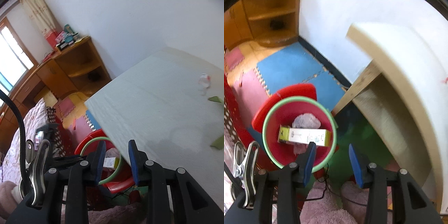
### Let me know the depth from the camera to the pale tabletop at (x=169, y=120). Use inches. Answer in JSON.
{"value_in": 7}

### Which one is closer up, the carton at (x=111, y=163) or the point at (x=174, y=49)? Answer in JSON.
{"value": "point at (x=174, y=49)"}

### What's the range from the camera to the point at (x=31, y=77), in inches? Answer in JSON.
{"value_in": 52}

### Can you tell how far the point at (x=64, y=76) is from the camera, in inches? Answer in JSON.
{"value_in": 55}

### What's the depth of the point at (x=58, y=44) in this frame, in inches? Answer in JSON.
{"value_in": 40}

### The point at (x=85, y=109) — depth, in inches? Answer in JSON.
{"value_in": 59}

